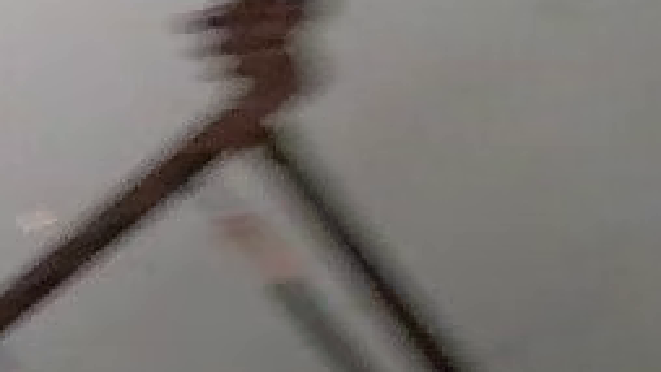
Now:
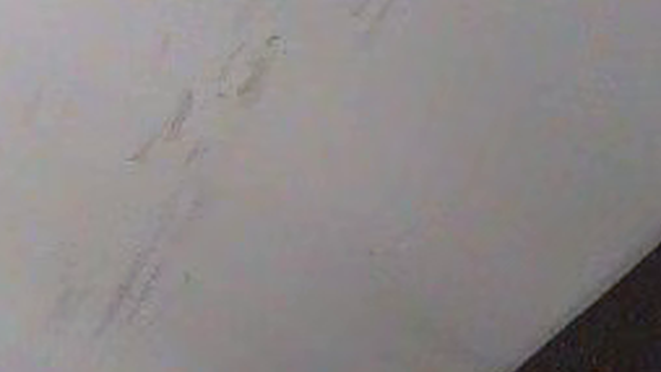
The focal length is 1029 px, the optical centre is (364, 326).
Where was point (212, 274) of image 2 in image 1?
[575, 366]
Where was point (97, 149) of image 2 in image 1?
[547, 240]
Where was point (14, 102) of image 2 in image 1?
[506, 183]
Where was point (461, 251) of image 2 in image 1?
out of view
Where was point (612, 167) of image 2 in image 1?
out of view
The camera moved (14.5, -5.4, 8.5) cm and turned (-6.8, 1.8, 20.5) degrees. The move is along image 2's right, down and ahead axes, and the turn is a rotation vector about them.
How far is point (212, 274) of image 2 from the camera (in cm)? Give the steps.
In image 1: (575, 366)
Lens distortion: small
Corrected for the turn = (575, 366) rotated by (6.8, -1.8, -20.5) degrees = (522, 175)
Disparity in x = 522 - 212 = 310 px
Pixels from centre = 522 - 364 = 158 px
Depth = (focal length × move right - pixels from centre × move ahead) / disparity = (1029 × 14.5 - 158 × 8.5) / 310 = (14920.5 - 1343) / 310 = 13577.5 / 310 = 43.8 cm
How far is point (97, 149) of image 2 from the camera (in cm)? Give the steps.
In image 1: (547, 240)
Lens distortion: small
Corrected for the turn = (547, 240) rotated by (6.8, -1.8, -20.5) degrees = (454, 64)
Disparity in x = 454 - 97 = 357 px
Pixels from centre = 454 - 364 = 90 px
Depth = (focal length × move right - pixels from centre × move ahead) / disparity = (1029 × 14.5 - 90 × 8.5) / 357 = (14920.5 - 765) / 357 = 14155.5 / 357 = 39.7 cm
